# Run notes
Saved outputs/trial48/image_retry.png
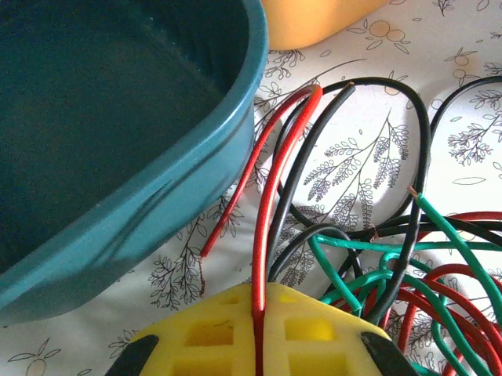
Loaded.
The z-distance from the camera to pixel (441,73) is 6.2 in.
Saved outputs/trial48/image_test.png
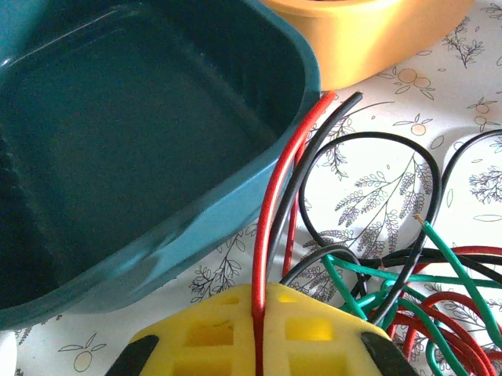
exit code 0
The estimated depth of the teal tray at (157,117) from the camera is 7.7 in.
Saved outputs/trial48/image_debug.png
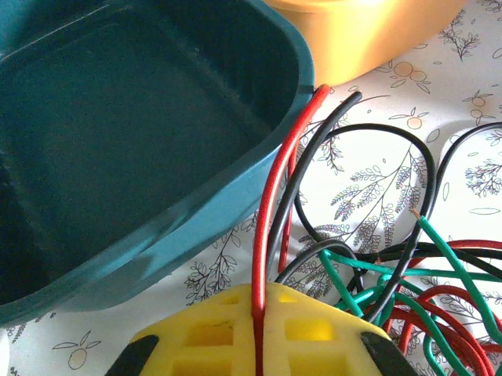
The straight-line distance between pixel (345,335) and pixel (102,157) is 6.7 in.
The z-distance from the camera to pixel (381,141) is 6.7 in.
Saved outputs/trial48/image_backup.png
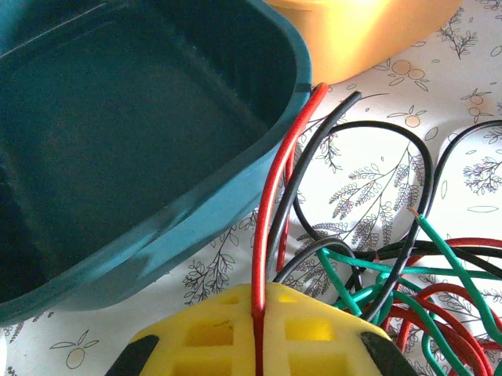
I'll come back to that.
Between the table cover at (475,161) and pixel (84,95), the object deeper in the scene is pixel (84,95).
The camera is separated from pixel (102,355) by 5.3 in.
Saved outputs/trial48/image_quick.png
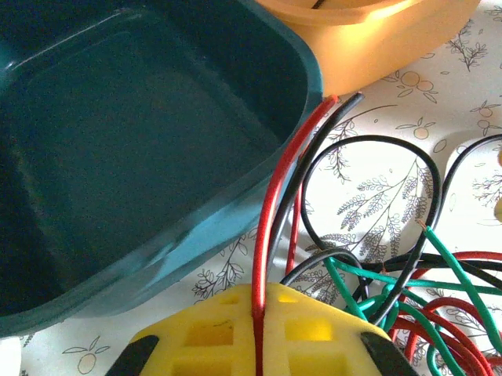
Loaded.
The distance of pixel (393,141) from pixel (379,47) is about 2.0 in.
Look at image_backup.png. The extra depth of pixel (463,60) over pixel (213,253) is 1.5 in.
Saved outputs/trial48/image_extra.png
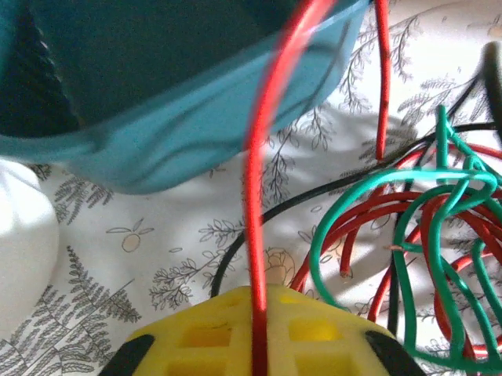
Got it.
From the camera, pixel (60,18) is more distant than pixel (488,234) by 3.3 in.
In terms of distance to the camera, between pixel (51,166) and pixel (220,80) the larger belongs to pixel (51,166).
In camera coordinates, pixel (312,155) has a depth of 5.6 in.
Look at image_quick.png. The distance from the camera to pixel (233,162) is 6.9 in.
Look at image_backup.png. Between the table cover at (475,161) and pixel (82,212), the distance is 8.3 in.
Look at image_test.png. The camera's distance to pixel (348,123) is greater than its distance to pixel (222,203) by 3.4 in.
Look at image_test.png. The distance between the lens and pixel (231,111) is 7.5 in.
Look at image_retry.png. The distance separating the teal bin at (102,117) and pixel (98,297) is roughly 3.7 in.
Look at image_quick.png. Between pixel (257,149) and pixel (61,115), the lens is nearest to pixel (257,149).
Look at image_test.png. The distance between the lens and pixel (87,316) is 5.7 in.
